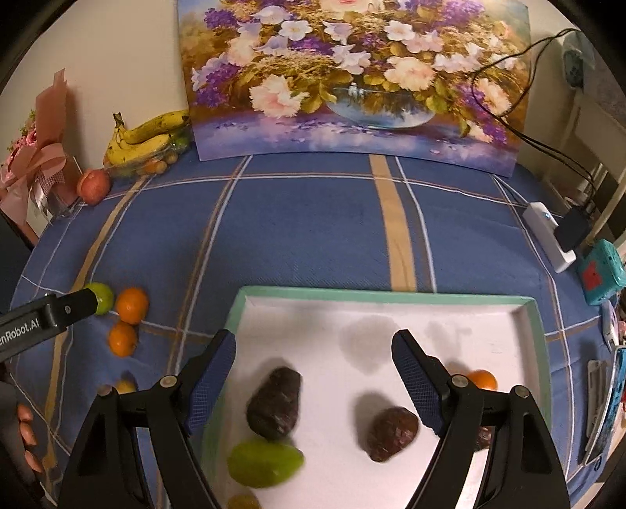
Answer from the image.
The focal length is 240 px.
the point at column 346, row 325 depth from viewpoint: 0.196 meters
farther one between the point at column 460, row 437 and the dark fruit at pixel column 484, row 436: the dark fruit at pixel column 484, row 436
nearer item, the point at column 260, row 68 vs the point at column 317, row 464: the point at column 317, row 464
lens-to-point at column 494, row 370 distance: 0.159 meters
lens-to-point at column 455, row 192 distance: 0.288 meters
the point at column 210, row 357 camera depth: 0.082 meters
